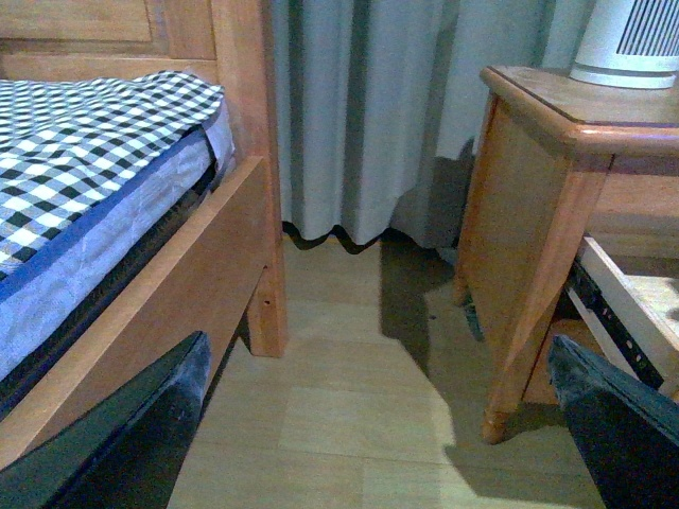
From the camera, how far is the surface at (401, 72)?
about 34.6 inches
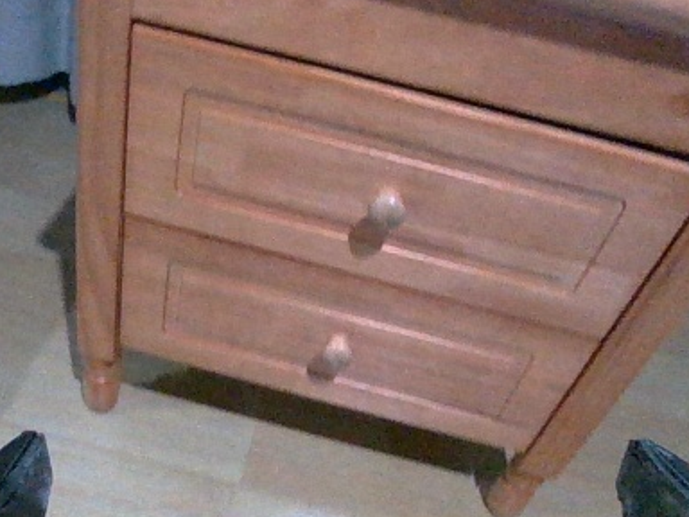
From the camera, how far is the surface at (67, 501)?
about 23.1 inches
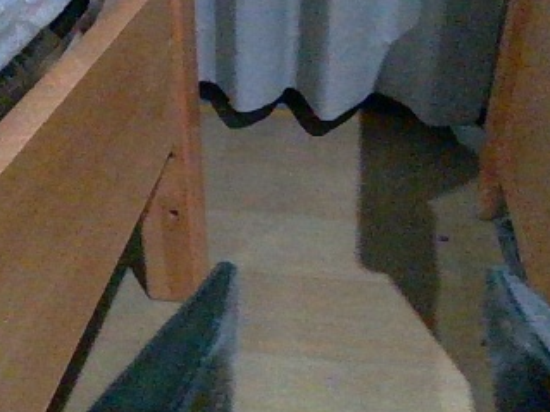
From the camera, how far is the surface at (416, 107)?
about 43.2 inches
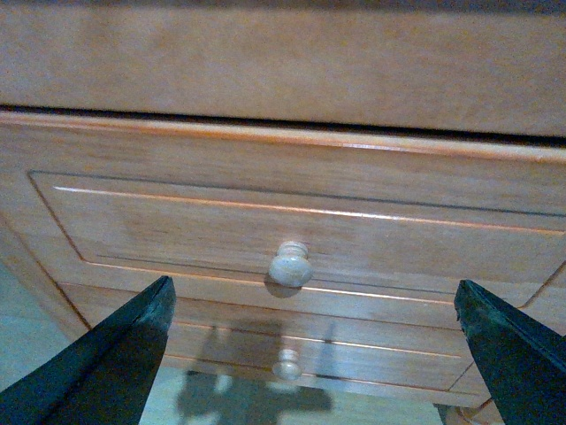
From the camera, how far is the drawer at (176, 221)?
about 7.4 inches
